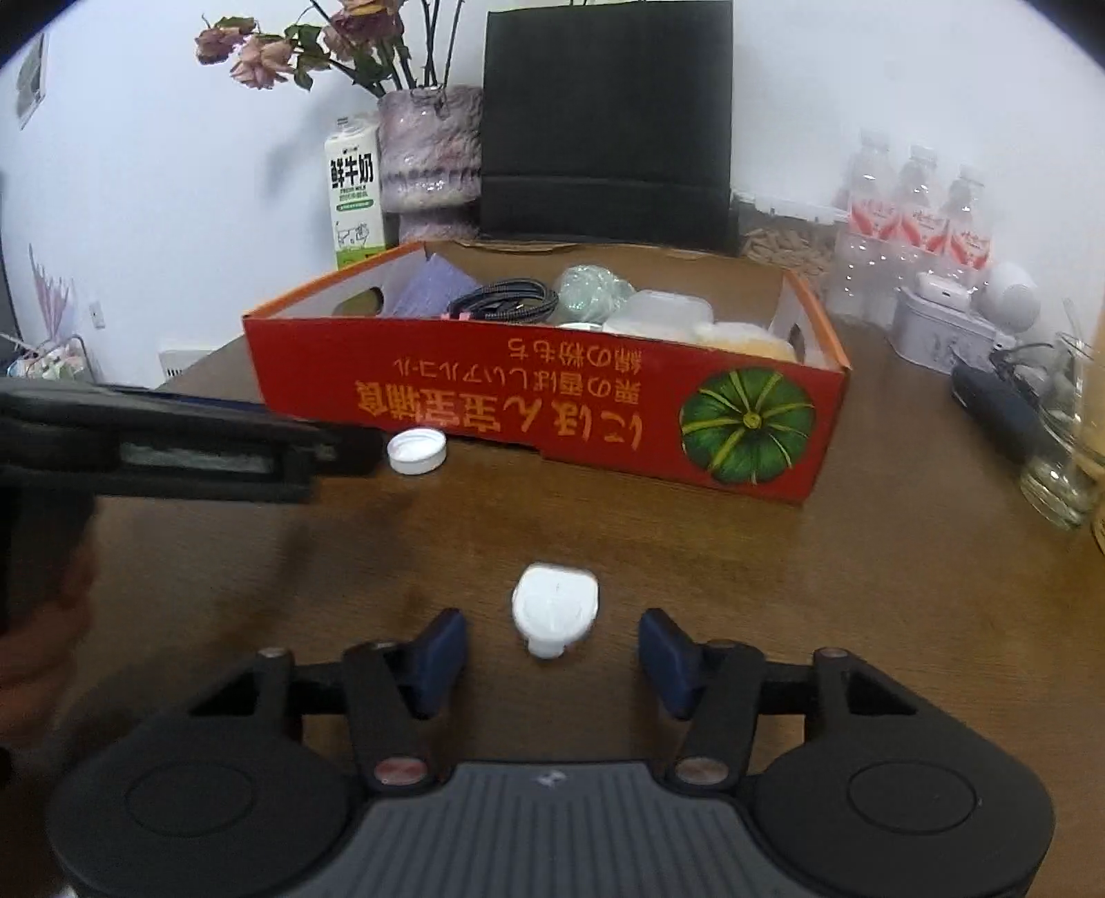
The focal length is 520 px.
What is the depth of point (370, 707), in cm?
7.1
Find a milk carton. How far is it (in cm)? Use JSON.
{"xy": [354, 201], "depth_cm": 52.5}
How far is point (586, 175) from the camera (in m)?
0.430
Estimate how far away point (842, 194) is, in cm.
42.3
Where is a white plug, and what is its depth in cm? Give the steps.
Position in the image: (554, 608)
Opposite edges: (544, 659), (561, 566)
Apparent size = √((561 − 544)² + (659 − 566)²) = 95 px
Actual size ≈ 3.2 cm
Depth = focal length × actual size ÷ apparent size = 520 × 3.2 ÷ 95 = 17.5 cm
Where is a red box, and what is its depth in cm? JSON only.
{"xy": [484, 408], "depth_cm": 24.7}
